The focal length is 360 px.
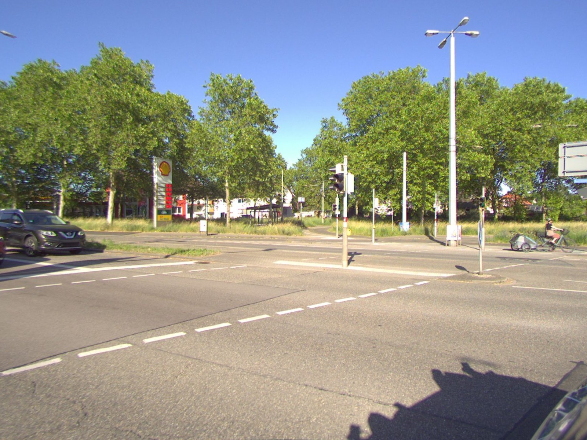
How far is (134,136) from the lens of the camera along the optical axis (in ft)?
92.5

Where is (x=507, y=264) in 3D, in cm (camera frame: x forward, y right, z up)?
(1218, 705, -142)

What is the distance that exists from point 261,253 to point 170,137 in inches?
822

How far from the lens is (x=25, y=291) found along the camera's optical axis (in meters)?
7.21

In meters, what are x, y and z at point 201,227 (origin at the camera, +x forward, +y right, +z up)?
(30.01, -7.64, -0.59)

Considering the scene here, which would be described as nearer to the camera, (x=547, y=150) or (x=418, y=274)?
(x=418, y=274)

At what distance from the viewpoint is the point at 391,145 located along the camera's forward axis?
121ft

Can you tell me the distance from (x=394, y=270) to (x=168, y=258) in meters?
7.63

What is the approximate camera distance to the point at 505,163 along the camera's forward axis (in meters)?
46.2

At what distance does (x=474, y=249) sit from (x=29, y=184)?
5075 centimetres

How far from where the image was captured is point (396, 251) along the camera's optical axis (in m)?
17.1

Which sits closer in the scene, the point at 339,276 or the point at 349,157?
the point at 339,276

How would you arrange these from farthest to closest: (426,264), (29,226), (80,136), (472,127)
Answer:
(472,127)
(80,136)
(29,226)
(426,264)

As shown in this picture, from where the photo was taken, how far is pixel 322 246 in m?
19.6

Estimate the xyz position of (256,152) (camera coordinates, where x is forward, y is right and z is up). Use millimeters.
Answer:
(31932, -3302, 5715)

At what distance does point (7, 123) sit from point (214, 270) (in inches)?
1315

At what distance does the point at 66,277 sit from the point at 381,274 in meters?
7.95

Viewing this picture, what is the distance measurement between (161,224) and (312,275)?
1147 inches

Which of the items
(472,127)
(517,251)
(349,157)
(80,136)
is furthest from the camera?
(349,157)

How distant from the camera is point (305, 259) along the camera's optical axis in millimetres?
12583

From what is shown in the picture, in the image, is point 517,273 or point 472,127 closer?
point 517,273

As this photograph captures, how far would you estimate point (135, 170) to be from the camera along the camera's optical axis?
45556 mm

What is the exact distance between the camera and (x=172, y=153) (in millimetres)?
32154
